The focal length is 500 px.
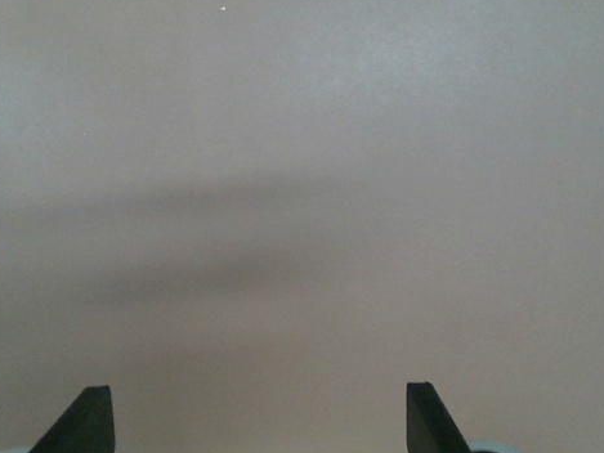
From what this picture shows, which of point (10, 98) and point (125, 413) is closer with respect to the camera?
point (10, 98)

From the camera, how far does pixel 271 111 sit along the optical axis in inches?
23.09

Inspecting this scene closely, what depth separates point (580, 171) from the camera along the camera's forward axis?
590mm

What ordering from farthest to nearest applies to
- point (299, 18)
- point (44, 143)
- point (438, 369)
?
1. point (438, 369)
2. point (44, 143)
3. point (299, 18)

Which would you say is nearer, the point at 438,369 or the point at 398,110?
the point at 398,110

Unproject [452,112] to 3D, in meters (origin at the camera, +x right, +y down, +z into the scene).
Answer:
(0.176, -0.133, 0.580)

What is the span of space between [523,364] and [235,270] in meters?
0.391

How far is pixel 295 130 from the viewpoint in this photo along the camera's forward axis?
1.938ft

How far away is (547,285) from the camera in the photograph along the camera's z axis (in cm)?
62.5

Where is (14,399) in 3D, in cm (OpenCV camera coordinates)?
(-40.1, 24.2, 69.1)

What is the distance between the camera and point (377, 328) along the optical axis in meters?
0.647

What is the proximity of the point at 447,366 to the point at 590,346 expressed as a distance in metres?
0.181

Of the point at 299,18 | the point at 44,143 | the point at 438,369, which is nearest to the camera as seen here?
the point at 299,18

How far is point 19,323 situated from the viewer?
0.664m

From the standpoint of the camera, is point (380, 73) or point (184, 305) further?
point (184, 305)

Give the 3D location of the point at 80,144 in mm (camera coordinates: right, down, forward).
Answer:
(-273, -101, 605)

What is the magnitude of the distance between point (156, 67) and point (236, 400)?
0.443m

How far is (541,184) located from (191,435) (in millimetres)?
564

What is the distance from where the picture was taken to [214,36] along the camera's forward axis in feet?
1.867

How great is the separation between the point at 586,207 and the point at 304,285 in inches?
13.94

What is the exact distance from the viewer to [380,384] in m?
0.665

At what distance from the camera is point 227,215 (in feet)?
2.030

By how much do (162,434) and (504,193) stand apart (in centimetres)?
55.4
